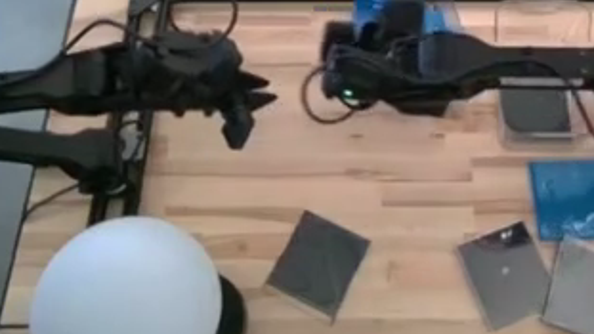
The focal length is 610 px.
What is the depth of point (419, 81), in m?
0.673
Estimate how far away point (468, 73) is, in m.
0.662
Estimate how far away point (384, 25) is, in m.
0.757
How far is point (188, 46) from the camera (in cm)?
72.1
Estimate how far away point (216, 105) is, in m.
0.820
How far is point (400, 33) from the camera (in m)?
0.770
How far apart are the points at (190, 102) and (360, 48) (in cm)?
23.2
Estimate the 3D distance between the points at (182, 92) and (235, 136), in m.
0.088
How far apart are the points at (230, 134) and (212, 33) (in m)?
0.134
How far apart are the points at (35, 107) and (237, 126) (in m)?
0.236
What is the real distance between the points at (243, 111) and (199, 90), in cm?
6.6
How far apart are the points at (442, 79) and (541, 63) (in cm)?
11.3
